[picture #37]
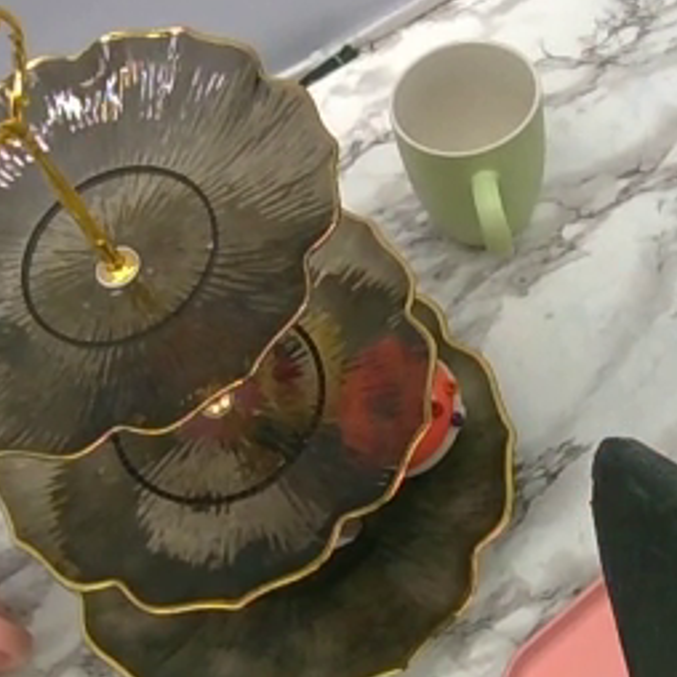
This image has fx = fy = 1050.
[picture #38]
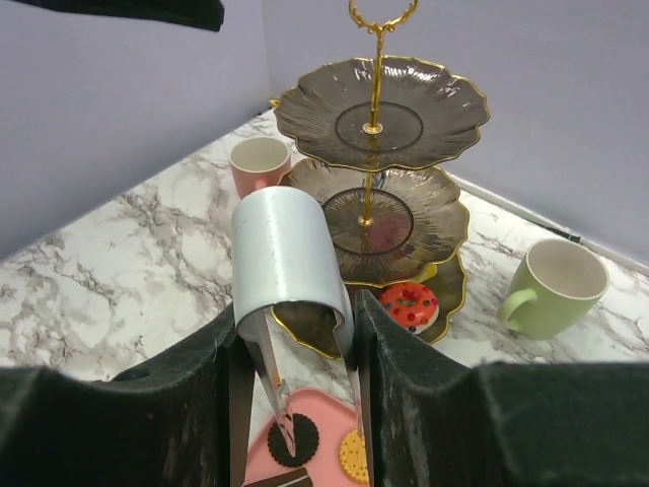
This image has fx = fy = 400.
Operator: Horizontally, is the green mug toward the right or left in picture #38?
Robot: right
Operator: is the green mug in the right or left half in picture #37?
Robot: right
